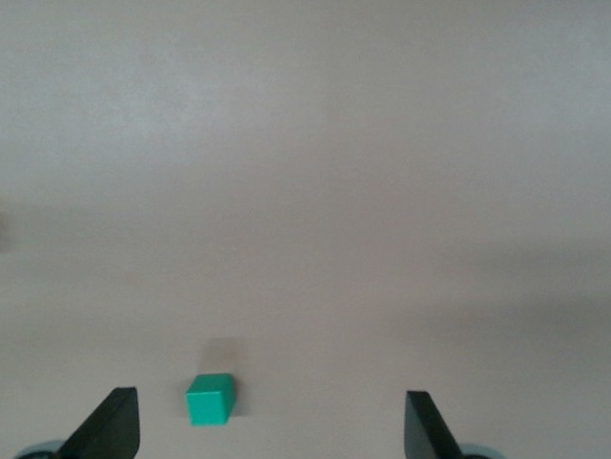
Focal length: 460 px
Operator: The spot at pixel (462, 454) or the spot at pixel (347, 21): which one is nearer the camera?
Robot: The spot at pixel (462, 454)
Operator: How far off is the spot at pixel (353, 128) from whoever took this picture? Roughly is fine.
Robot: Approx. 0.55 m
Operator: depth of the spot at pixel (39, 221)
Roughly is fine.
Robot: Approx. 0.60 m
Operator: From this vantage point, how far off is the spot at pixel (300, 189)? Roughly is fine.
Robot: Approx. 0.57 m
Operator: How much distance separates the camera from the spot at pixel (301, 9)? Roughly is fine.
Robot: Approx. 0.53 m
